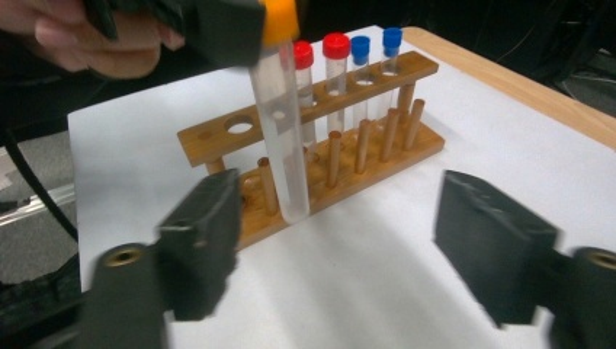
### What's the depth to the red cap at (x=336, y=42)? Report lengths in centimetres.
22.9 centimetres

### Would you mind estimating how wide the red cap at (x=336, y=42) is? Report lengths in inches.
0.7 inches

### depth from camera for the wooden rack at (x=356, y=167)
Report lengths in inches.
11.5 inches

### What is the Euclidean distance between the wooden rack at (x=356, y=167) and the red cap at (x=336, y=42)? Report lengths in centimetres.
11.3 centimetres

